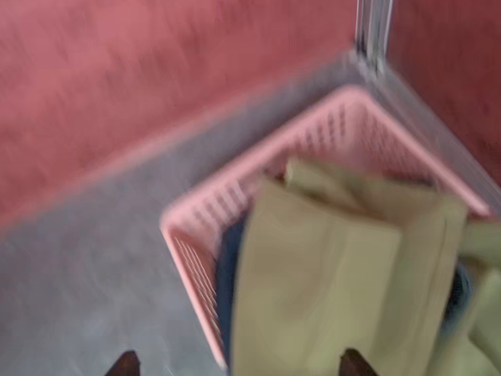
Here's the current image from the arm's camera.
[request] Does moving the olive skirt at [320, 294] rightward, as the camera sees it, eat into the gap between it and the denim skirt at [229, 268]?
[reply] no
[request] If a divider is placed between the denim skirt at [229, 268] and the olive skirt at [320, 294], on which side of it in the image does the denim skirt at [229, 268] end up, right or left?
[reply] left
